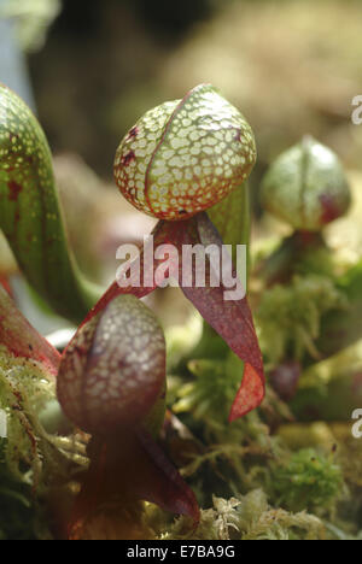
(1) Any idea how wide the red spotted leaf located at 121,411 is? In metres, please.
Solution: 0.026 metres.
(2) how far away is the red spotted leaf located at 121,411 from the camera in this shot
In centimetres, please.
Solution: 23.5 centimetres.
